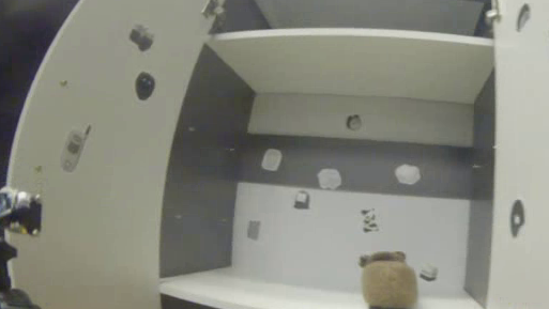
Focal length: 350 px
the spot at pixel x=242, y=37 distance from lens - 56 cm
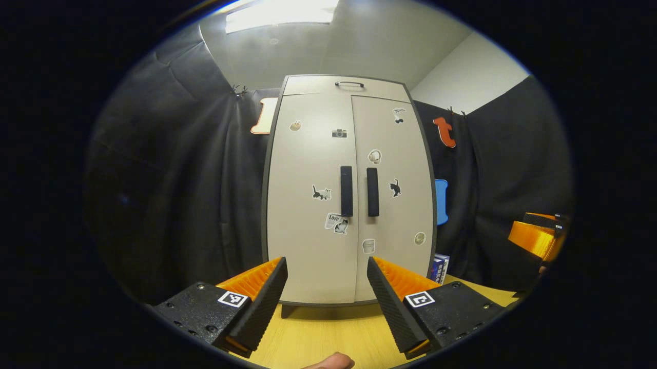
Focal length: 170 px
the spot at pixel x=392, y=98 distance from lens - 47 cm
